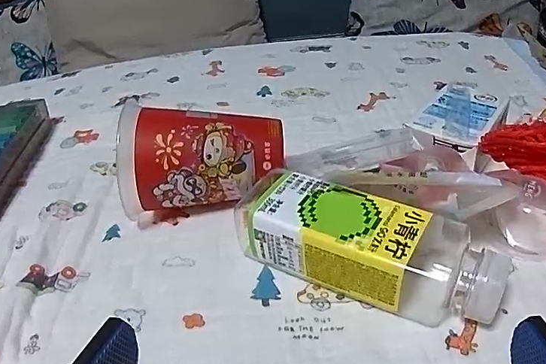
> To move the red cartoon-printed cup off the picture by the shortest route, should it be slid right or left? Return JSON.
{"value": "left"}
> Measuring each object's horizontal distance from the right edge of the image, which is farther, the bottle at (411,262) or the red cartoon-printed cup? Return JSON.
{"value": "the red cartoon-printed cup"}
